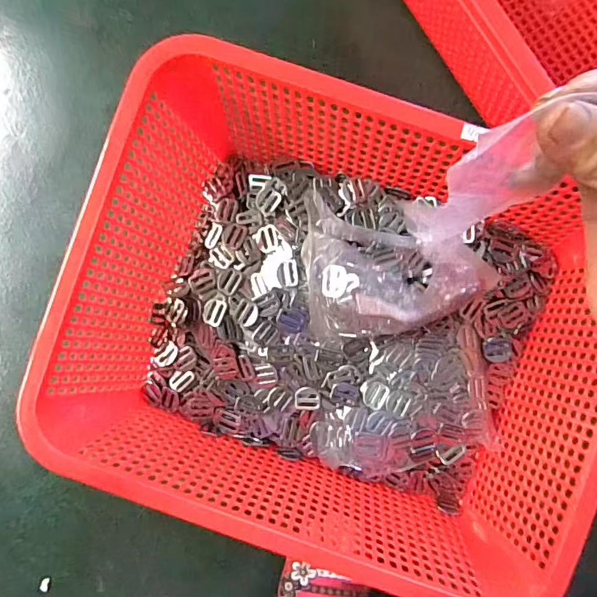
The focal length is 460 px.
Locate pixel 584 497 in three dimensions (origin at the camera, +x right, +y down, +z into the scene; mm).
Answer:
(222, 155, 331)

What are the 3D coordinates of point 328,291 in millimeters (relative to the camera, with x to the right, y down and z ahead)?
(29, -3, 416)

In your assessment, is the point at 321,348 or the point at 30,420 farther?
the point at 321,348

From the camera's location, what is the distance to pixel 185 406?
495mm

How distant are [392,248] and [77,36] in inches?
17.78

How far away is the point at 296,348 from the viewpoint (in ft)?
1.549

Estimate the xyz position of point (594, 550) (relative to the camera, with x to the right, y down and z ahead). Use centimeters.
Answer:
(32.9, 28.1, 46.9)

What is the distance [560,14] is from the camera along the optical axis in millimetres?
504

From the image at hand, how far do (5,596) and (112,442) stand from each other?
0.295 metres

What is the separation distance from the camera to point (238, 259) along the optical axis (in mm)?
488

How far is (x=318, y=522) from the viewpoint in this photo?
1.236 ft

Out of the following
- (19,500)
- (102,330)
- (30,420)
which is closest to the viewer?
(30,420)

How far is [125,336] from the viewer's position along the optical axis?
0.462m

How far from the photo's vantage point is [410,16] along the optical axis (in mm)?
532

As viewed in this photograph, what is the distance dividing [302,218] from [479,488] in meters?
0.335

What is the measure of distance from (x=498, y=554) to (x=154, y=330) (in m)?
0.397

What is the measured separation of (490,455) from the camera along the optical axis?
459 millimetres

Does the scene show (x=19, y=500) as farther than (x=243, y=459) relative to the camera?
Yes

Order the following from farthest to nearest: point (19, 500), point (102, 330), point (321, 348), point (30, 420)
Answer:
point (19, 500), point (321, 348), point (102, 330), point (30, 420)

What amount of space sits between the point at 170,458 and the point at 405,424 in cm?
22.7

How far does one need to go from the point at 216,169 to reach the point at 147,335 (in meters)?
0.192

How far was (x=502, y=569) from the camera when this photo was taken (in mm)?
360
